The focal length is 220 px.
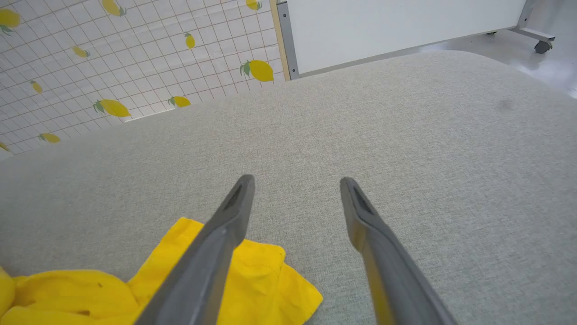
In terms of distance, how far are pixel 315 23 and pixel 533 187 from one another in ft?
3.221

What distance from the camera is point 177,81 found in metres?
0.830

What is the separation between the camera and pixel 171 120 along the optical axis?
13.65 inches

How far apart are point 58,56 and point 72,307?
96.2 centimetres

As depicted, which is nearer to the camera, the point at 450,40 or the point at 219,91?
the point at 219,91

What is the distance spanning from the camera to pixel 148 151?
0.945 ft

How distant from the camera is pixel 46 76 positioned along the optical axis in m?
0.734

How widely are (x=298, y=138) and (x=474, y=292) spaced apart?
0.634 feet

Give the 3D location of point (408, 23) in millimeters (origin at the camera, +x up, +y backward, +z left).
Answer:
(630, -1000, -547)

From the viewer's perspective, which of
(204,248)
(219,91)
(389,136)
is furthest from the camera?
(219,91)

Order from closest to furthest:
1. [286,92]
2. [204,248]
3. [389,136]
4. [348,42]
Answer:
1. [204,248]
2. [389,136]
3. [286,92]
4. [348,42]

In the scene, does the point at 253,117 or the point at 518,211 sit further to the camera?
the point at 253,117

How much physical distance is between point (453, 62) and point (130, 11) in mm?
872

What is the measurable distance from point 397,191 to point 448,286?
0.075 m

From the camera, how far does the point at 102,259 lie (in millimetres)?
182

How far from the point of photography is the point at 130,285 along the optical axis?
149 millimetres

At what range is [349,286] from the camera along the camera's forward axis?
0.142m

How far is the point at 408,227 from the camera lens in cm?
16.7

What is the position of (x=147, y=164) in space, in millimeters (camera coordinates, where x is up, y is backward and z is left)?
(-4, -266, 172)

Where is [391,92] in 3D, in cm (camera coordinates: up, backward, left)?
(9.2, -29.8, -13.9)

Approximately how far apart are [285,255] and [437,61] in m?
0.387

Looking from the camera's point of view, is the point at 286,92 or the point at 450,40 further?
the point at 450,40

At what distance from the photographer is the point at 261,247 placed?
165 mm
